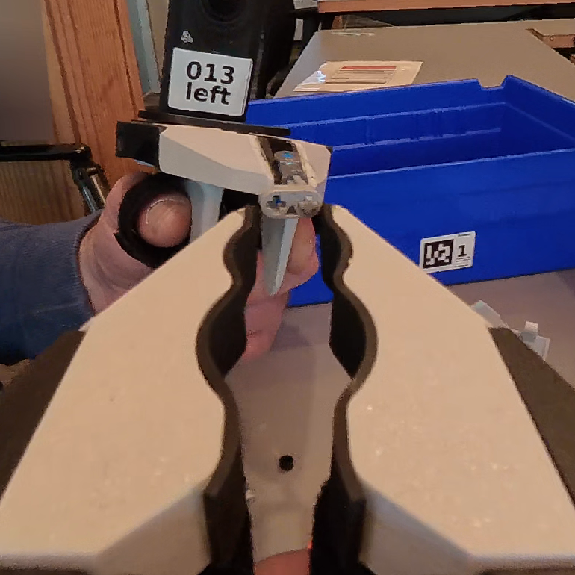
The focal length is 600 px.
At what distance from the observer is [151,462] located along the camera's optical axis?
73mm

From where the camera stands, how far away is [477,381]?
0.085 metres

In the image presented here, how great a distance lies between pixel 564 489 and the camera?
0.071m

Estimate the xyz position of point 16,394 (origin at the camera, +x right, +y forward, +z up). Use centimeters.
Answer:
(-3.7, 8.2, -1.4)

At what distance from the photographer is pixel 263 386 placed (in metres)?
0.367

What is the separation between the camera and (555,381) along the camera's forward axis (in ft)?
0.281

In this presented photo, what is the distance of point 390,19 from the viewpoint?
6.015 feet

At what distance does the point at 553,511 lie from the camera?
68 millimetres

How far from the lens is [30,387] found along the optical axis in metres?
0.084

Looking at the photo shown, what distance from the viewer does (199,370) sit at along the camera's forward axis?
87 mm
